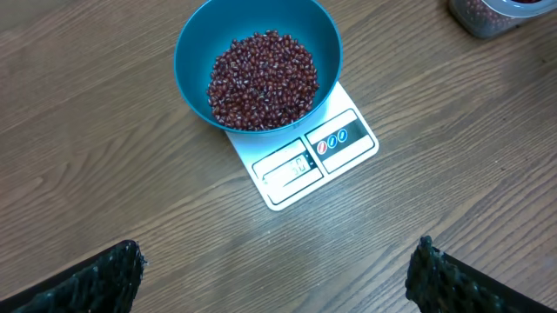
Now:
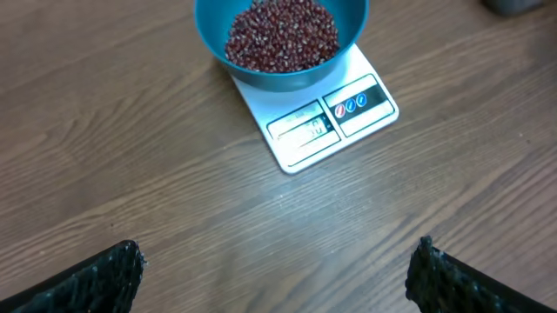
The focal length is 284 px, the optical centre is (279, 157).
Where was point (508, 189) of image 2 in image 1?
[483, 216]
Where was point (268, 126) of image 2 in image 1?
[253, 166]
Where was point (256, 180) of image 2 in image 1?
[244, 217]
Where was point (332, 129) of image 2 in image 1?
[315, 166]
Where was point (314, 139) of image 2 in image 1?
[298, 177]
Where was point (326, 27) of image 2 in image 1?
[305, 67]
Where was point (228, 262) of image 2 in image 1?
[222, 297]
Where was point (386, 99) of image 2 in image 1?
[367, 134]
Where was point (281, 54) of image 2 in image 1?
[262, 96]
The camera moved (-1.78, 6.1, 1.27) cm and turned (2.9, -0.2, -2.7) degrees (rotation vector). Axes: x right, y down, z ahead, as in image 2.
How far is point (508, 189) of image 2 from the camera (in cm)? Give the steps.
Match in image 1: (483, 216)
Lens distortion: small
With the camera's turn undone = (483, 216) rotated by (-2.9, 0.2, 2.7) degrees = (484, 241)
Shift in y = 241 - 189 = 52 px
Pixels from centre = 241 - 157 = 84 px
Depth = (focal length * move down - pixels from centre * move ahead) / shift = (284 * 6.1 - 84 * 1.27) / 52 = (1732.4 - 106.68) / 52 = 1625.72 / 52 = 31.3 cm
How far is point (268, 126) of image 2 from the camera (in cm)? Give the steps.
Match in image 1: (253, 166)
Lens distortion: small
With the camera's turn undone = (253, 166) rotated by (-2.9, 0.2, 2.7) degrees = (253, 179)
Shift in y = 179 - 126 = 53 px
Pixels from centre = 179 - 157 = 22 px
Depth = (focal length * move down - pixels from centre * move ahead) / shift = (284 * 6.1 - 22 * 1.27) / 53 = (1732.4 - 27.94) / 53 = 1704.46 / 53 = 32.2 cm
